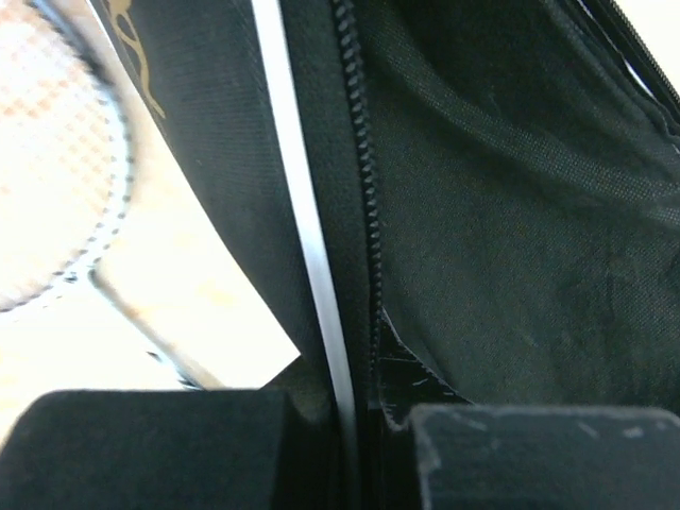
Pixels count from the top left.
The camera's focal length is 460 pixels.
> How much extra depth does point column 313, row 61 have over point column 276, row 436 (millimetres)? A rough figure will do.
42 millimetres.
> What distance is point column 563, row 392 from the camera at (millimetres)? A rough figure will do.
297 millimetres.
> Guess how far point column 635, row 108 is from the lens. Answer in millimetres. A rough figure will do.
290 millimetres.
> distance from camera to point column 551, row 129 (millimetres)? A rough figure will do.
289 millimetres.
